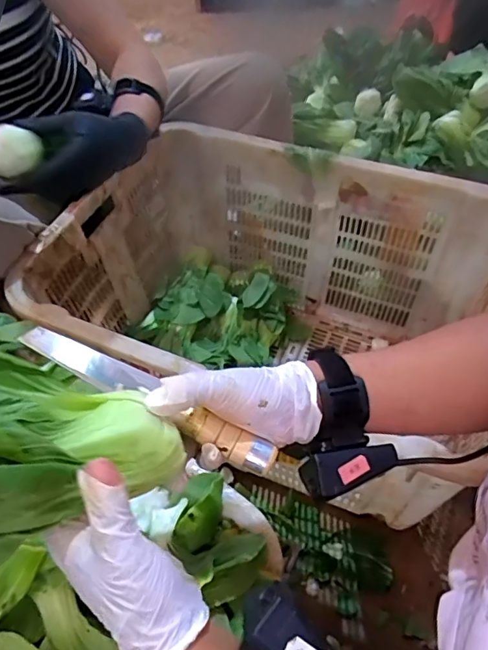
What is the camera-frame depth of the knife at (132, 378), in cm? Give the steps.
Opposite edges: (31, 329), (271, 465)
Real span across the line of sight ≈ 20.0 cm
Span in the image = √((271 - 31)² + (465 - 329)²) = 276 px
Focal length ≈ 480 px
Distance = focal length × real span / span in the image = 480 × 20.0 / 276 = 34.8 cm
